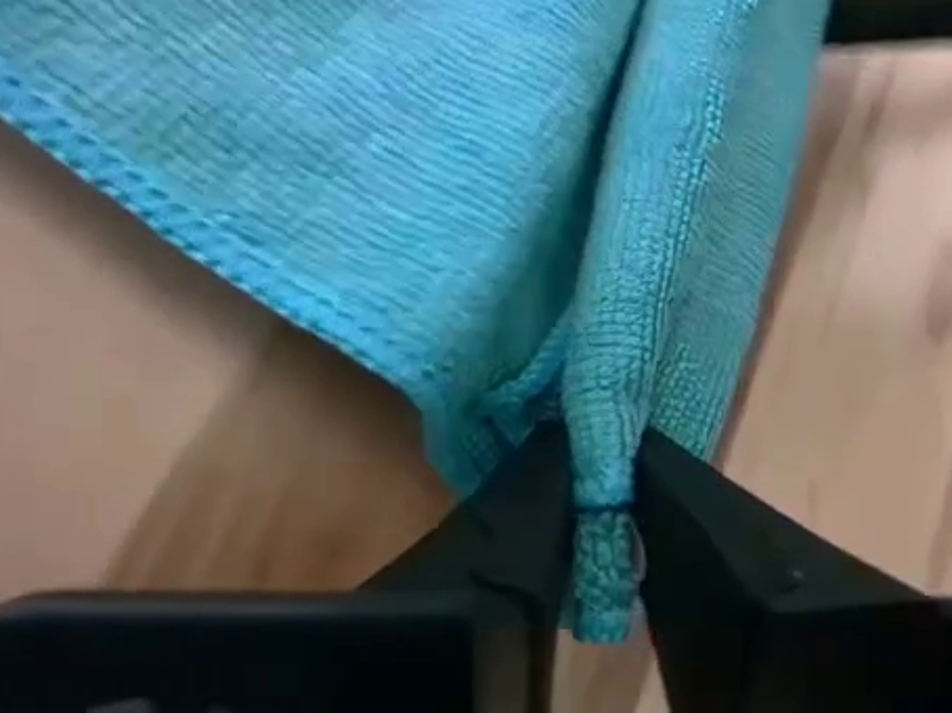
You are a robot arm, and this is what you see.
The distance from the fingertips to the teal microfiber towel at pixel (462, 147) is 0.056m.
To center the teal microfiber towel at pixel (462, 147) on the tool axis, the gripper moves 0.024m to the left and 0.047m up.
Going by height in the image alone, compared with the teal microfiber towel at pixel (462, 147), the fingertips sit lower.
